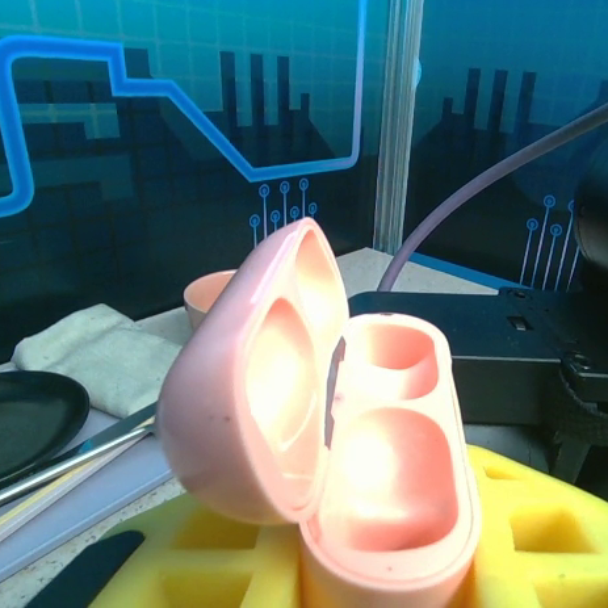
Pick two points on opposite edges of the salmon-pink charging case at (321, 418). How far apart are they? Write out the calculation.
Physical size ≈ 4.0 cm
Opposite edges: (211, 309), (469, 564)
Size in the image = √((469 - 211)² + (564 - 309)²) = 363 px
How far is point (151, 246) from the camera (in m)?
0.588
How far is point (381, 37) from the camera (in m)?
0.784
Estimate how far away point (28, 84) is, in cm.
45.1
